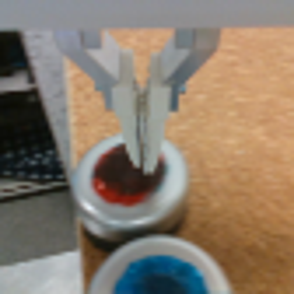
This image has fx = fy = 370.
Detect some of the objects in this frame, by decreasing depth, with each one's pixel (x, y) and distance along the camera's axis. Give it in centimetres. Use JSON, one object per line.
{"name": "black keyboard", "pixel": [26, 148], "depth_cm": 165.0}
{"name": "silver tin with red", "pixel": [113, 197], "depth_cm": 19.6}
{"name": "white cup with blue", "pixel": [159, 264], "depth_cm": 16.7}

